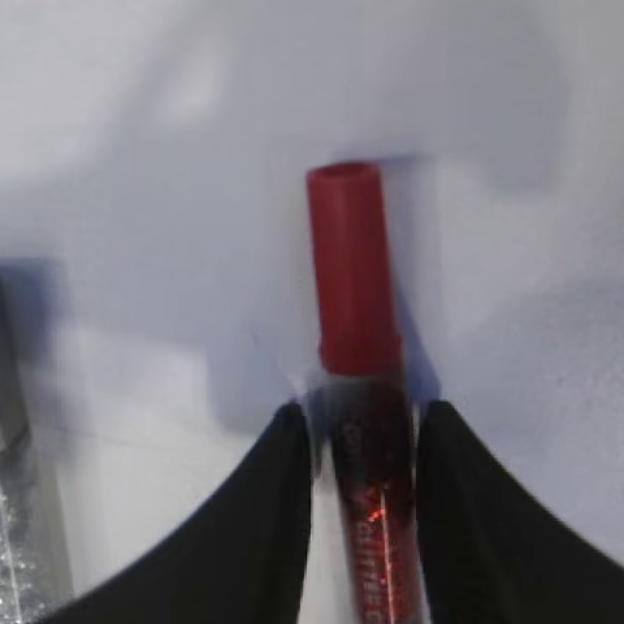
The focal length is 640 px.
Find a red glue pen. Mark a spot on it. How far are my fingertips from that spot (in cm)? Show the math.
Where the fingertips would meet: at (360, 421), depth ≈ 12.1 cm
Red glue pen: at (354, 273), depth ≈ 9.8 cm
Forward = object depth - fingertip depth = 9.8 - 12.1 = -2.3 cm
Right of the fingertips ≈ -0.1 cm
Down from the fingertips ≈ -2.8 cm
Distance = √(forward² + right² + down²) = √((-2.3)² + (-0.1)² + (-2.8)²) = 3.6 cm
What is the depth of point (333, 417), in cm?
10.8
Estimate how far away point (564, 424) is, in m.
0.12
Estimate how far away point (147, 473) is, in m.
0.12
